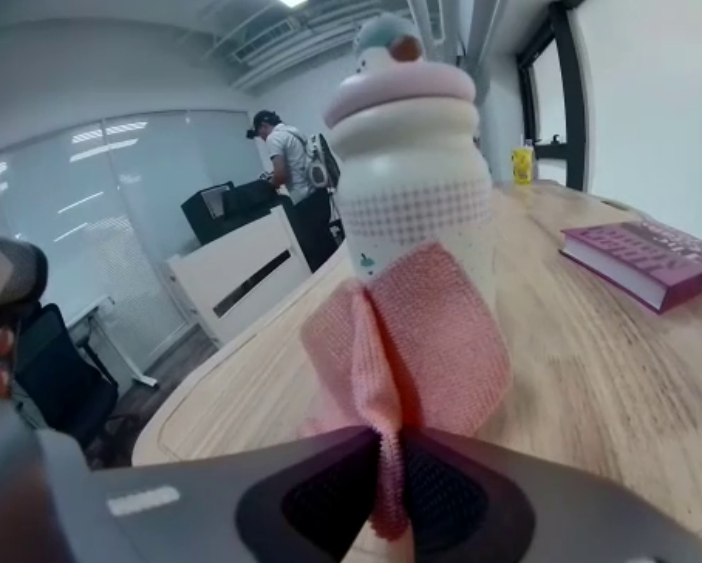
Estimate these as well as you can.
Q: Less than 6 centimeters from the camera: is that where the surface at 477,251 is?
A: nope
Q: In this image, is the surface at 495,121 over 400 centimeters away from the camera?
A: nope
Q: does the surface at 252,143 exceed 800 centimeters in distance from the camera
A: nope
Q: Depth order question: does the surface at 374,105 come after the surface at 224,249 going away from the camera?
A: nope
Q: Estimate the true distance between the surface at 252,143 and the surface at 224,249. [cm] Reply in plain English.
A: The vector from the surface at 252,143 to the surface at 224,249 has a length of 393 centimeters.
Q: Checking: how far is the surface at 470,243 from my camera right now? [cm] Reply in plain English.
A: Seen from the camera, the surface at 470,243 lies at a depth of 9 centimeters.
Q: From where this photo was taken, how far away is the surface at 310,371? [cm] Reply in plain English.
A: The estimated depth of the surface at 310,371 from the camera is 19 centimeters.
